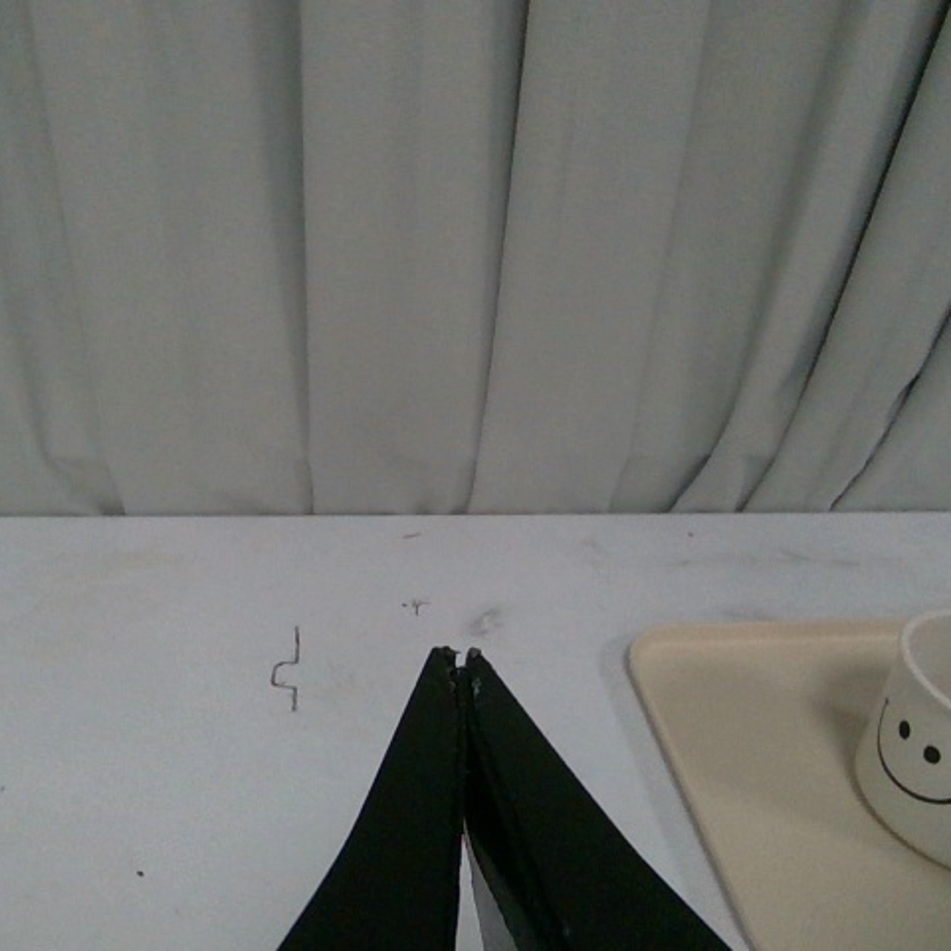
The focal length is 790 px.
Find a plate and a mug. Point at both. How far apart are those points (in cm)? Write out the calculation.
Plate: at (743, 753), depth ≈ 41.1 cm
Mug: at (938, 741), depth ≈ 32.9 cm
Difference across the image ≈ 5.4 cm
Depth difference = 41.1 - 32.9 = 8.2 cm
Distance = sqrt(difference across the image^2 + depth difference^2) = sqrt(5.4^2 + 8.2^2) = 9.8 cm
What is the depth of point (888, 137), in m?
0.458
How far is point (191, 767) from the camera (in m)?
0.403
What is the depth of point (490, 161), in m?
0.446
